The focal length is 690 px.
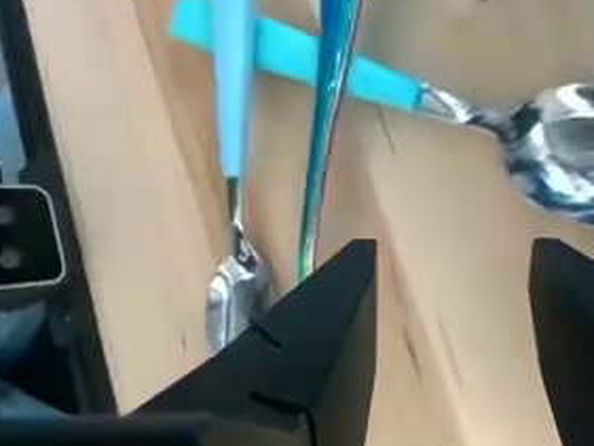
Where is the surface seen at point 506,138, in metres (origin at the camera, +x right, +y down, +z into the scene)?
(0.062, -0.025, 0.196)

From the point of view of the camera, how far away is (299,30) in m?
0.237

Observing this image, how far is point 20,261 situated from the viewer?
284mm

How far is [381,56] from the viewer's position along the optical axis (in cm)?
22.6

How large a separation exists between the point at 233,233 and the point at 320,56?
74 millimetres

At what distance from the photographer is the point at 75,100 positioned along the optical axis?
31.4cm

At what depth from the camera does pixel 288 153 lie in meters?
0.248

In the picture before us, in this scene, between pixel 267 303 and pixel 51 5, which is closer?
pixel 267 303

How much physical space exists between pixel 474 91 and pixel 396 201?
0.044 metres

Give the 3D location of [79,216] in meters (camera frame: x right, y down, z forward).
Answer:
(-0.090, -0.004, 0.310)

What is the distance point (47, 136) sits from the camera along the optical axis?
12.65 inches

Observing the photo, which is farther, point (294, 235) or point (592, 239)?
point (294, 235)

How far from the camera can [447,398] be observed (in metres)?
0.213

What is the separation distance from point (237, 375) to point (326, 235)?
173 mm

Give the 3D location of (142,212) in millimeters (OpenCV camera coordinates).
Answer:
(-60, -5, 289)

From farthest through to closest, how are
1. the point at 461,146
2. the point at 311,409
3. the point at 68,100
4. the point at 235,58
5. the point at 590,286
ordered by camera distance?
the point at 68,100 → the point at 235,58 → the point at 461,146 → the point at 590,286 → the point at 311,409

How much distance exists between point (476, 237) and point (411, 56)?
63 mm

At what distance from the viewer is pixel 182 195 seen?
0.906ft

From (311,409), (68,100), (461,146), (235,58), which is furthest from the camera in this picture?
(68,100)

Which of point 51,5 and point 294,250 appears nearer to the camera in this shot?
point 294,250

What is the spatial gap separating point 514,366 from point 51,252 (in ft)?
0.617

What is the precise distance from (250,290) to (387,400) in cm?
6.0

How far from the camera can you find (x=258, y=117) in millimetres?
256
